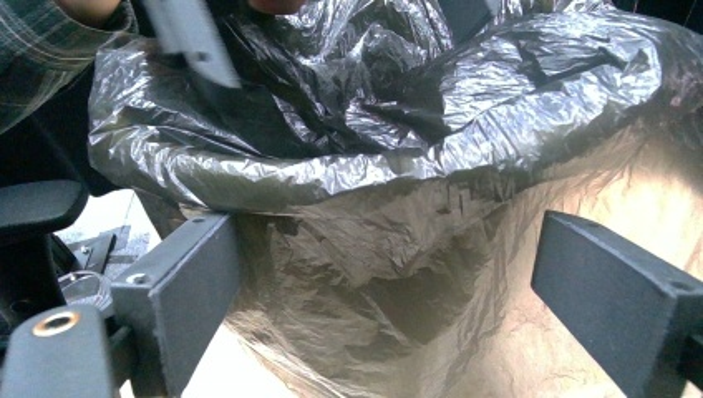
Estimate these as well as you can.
how far away is point <17, 211> from the camera in this shot
Reply in plain English. Answer: It's about 39.2 centimeters away.
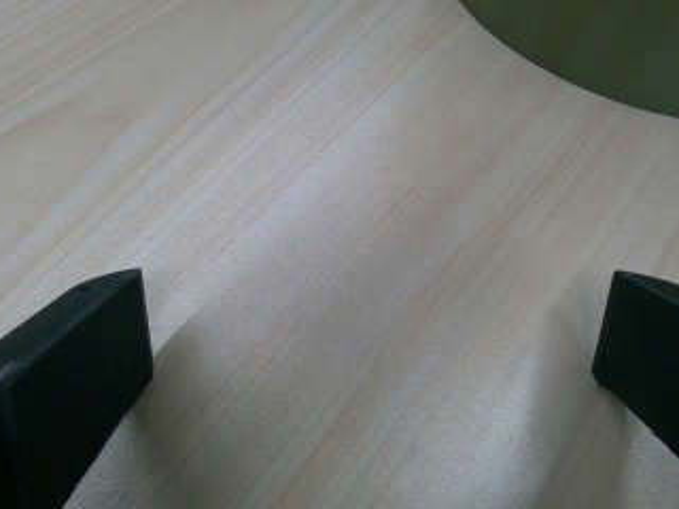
how far away is point <408, 429> from the camera in this shot
Reply in plain English. Answer: It's about 9.3 centimeters away.
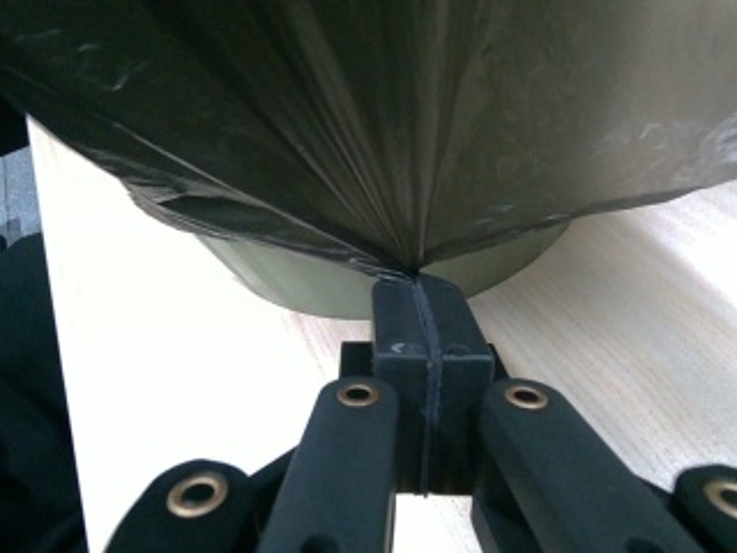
how far away is point <61, 445> from the camera in this shot
Reply in plain English. Answer: It's about 26.6 centimeters away.
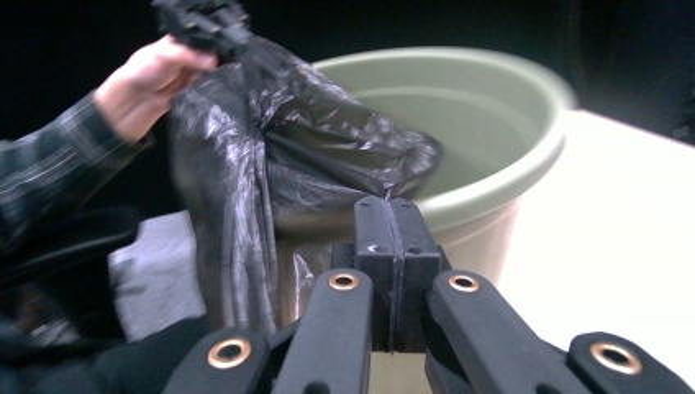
how far away is point <500, 140> from the camera in this shot
Reply in plain English. Answer: It's about 24.3 centimeters away.
